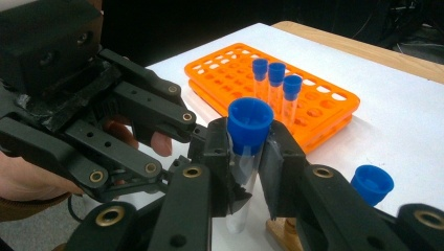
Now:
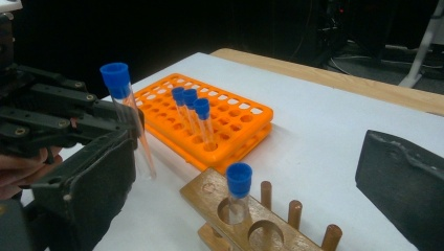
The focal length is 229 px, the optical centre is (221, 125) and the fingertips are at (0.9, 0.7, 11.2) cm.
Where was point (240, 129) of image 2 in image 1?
[319, 115]
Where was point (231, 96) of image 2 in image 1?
[307, 76]
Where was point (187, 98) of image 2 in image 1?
[274, 73]
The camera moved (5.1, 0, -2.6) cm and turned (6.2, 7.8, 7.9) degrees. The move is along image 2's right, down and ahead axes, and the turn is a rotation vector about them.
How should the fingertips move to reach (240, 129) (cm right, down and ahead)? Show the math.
Match in image 1: (319, 115)
Lens distortion: small
Corrected for the turn = (319, 115) rotated by (-6.2, -7.8, -7.9) degrees = (283, 129)
Parallax in x = 283 - 240 = 43 px
Pixels from centre = 283 - 221 = 62 px
Depth = (focal length * move right - pixels from centre * move ahead) / parallax = (229 * 5.1 - 62 * (-2.6)) / 43 = (1167.9 - (-161.2)) / 43 = 1329.1 / 43 = 30.9 cm
Right of the camera = (x - centre x) * depth / focal length = (240 - 221) * 30.9 / 229 = 2.6 cm
Down from the camera = (y - centre y) * depth / focal length = (129 - 125) * 30.9 / 229 = 0.5 cm
Offset = (right, down, depth) - fingertips = (2.6, 0.5, 30.9) - (0.9, 0.7, 11.2) = (1.7, -0.2, 19.7) cm
Between the fingers? no
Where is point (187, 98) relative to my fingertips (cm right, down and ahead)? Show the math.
Match in image 1: (274, 73)
Lens distortion: small
Corrected for the turn = (274, 73) rotated by (-6.2, -7.8, -7.9) degrees = (236, 95)
Parallax in x = 236 - 187 = 49 px
Pixels from centre = 236 - 221 = 15 px
Depth = (focal length * move right - pixels from centre * move ahead) / parallax = (229 * 5.1 - 15 * (-2.6)) / 49 = (1167.9 - (-39)) / 49 = 1206.9 / 49 = 24.6 cm
Right of the camera = (x - centre x) * depth / focal length = (187 - 221) * 24.6 / 229 = -3.7 cm
Down from the camera = (y - centre y) * depth / focal length = (98 - 125) * 24.6 / 229 = -2.9 cm
Offset = (right, down, depth) - fingertips = (-3.7, -2.9, 24.6) - (0.9, 0.7, 11.2) = (-4.6, -3.6, 13.4) cm
Between the fingers? no
